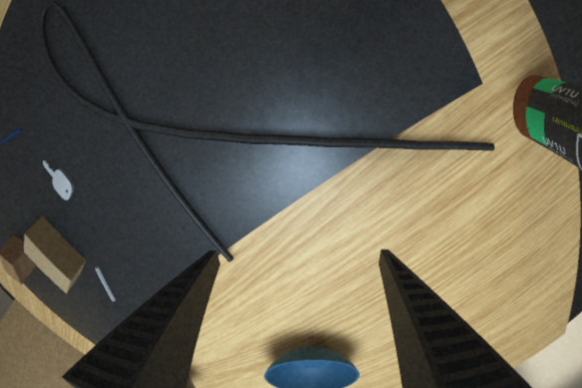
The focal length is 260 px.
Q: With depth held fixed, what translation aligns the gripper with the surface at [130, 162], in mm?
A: left 124 and up 35
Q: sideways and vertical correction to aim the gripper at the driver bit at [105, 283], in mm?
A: left 226 and down 93
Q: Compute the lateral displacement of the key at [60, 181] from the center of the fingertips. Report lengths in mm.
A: left 217
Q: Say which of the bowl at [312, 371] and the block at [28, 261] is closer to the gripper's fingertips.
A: bowl
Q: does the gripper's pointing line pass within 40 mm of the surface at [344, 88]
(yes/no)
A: no
